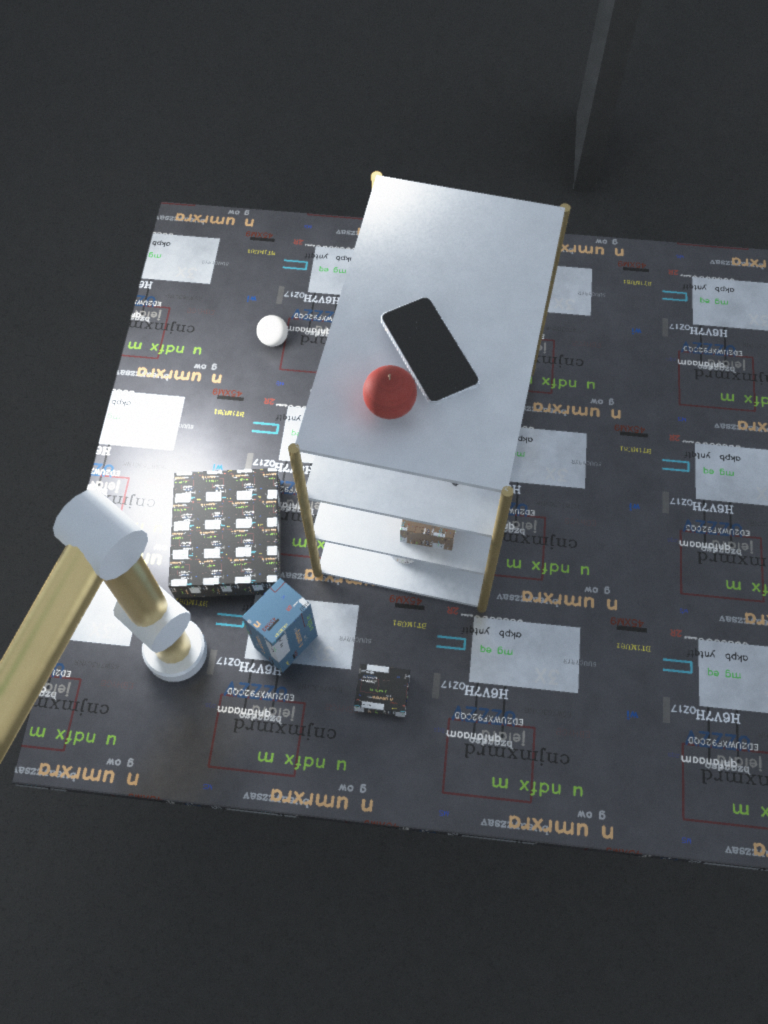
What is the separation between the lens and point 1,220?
3051 millimetres

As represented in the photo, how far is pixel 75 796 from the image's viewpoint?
234.8 cm

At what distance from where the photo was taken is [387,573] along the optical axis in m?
1.734

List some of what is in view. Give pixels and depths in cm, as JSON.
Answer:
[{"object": "phone", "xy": [430, 351], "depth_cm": 139.2}]

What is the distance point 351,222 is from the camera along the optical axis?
2.058 m

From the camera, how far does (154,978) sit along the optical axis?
2.188 meters

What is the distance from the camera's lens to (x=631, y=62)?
328.8cm

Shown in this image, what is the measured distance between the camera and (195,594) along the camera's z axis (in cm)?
171.7

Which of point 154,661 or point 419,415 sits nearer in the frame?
point 419,415

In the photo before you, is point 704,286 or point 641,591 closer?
point 641,591

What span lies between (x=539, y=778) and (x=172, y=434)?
871 mm

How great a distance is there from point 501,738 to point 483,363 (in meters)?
0.604

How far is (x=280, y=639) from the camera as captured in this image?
61.03 inches

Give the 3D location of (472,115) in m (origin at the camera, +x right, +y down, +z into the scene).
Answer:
(0.274, -1.228, 3.202)

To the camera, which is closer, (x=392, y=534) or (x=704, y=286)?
(x=392, y=534)

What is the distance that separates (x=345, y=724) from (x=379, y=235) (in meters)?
0.751

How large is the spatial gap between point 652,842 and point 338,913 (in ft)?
3.036

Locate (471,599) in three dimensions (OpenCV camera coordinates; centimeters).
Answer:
(14.5, 14.5, 171.2)
